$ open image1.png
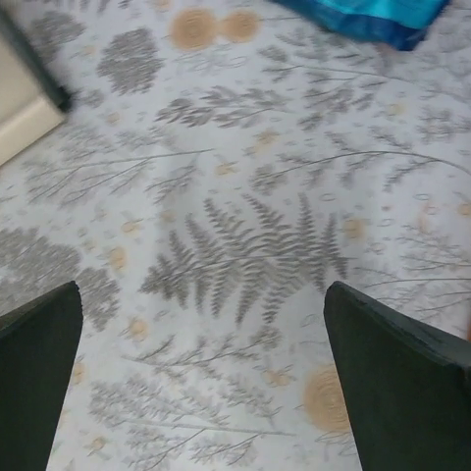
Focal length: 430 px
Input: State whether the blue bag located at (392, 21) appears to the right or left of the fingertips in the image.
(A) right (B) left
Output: (A)
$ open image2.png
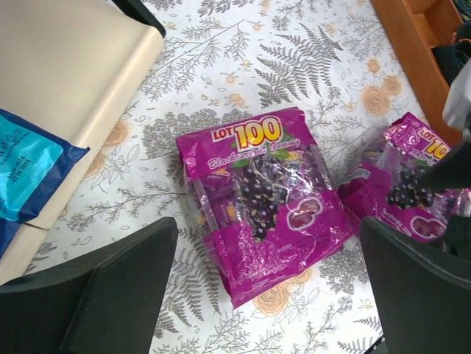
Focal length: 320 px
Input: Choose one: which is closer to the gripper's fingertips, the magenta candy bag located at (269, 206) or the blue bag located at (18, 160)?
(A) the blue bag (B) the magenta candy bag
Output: (B)
